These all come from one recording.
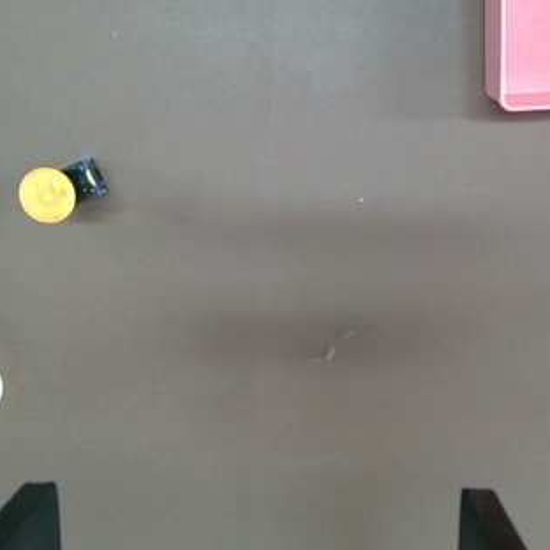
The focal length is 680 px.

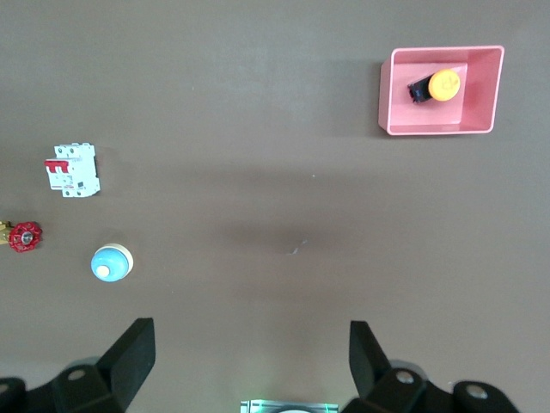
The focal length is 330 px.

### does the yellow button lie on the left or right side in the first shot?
left

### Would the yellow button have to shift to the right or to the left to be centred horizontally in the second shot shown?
left

